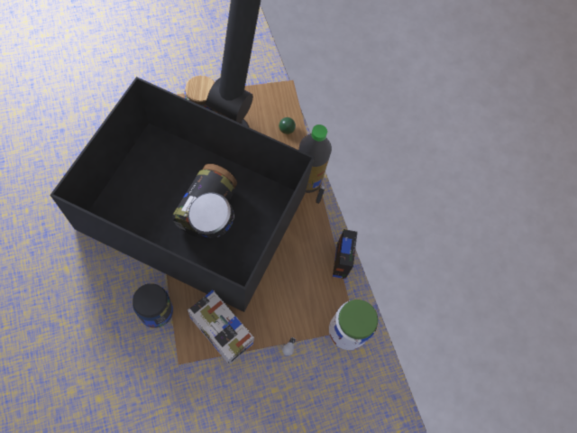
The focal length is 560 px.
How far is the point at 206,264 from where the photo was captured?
117.3cm

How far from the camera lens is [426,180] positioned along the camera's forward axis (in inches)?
85.46

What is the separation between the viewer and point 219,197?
108.9 centimetres

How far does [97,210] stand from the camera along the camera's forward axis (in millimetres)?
1200

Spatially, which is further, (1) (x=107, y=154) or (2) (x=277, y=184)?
(2) (x=277, y=184)

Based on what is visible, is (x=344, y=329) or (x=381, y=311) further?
(x=381, y=311)

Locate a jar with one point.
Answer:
[152, 305]

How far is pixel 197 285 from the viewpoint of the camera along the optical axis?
112.1cm

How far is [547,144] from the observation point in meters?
2.284

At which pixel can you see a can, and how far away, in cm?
(211, 215), 107.9 cm

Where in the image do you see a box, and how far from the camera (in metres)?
(221,327), 1.058 metres

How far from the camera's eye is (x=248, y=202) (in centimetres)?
123.7

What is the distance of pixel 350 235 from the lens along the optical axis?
113.5 cm

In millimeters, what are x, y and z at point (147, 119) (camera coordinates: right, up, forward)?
(-321, 220, 1277)

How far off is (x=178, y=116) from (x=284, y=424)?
2.176 ft

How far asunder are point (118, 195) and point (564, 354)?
1.602 metres

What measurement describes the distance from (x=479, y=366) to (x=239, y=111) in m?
1.293

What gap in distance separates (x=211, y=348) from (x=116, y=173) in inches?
17.33

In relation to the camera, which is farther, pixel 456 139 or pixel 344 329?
pixel 456 139

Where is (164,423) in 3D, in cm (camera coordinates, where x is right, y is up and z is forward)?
(-23.2, -38.8, 105.2)
